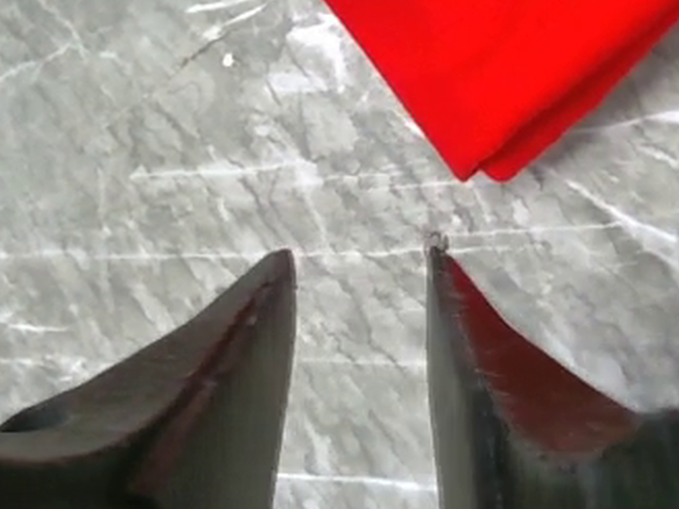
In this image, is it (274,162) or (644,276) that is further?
(274,162)

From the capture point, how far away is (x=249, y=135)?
0.26 m

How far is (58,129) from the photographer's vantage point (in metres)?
0.31

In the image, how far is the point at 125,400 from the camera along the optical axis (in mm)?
85

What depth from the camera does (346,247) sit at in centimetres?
25.3

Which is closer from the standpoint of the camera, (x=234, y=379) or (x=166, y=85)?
(x=234, y=379)

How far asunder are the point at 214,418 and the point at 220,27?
0.657ft

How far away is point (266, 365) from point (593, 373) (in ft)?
0.45

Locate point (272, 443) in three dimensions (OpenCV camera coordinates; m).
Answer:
(-0.009, 0.027, 0.121)

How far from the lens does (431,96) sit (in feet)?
0.67

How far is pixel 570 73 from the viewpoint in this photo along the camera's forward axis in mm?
177

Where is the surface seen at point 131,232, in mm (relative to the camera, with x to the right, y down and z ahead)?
(-74, -8, 298)

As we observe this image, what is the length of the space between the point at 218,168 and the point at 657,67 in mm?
143

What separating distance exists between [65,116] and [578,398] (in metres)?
0.26

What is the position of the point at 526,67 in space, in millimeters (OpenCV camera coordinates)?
(43, -43, 183)

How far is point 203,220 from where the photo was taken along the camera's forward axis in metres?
0.28

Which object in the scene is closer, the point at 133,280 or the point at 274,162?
the point at 274,162

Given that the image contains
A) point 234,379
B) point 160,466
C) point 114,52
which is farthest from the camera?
point 114,52

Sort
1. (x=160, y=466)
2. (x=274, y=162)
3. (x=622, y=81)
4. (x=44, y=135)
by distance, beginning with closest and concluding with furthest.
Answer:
(x=160, y=466)
(x=622, y=81)
(x=274, y=162)
(x=44, y=135)

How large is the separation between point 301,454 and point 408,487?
0.04m

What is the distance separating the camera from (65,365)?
0.33 meters

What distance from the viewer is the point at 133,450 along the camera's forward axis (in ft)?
0.21

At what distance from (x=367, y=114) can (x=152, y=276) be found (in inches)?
4.17
